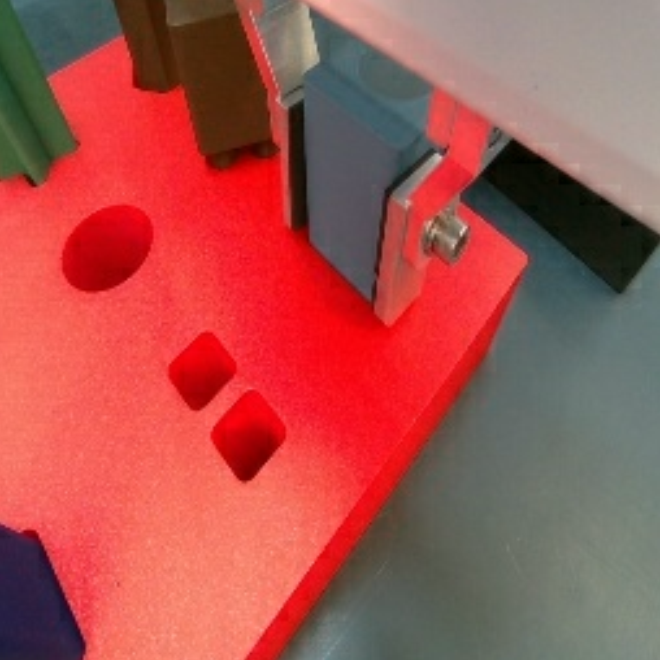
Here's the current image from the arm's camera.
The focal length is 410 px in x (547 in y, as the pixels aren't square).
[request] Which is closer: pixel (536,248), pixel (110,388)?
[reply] pixel (110,388)
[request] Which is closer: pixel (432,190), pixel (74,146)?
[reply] pixel (432,190)
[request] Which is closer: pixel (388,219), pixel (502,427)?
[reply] pixel (388,219)
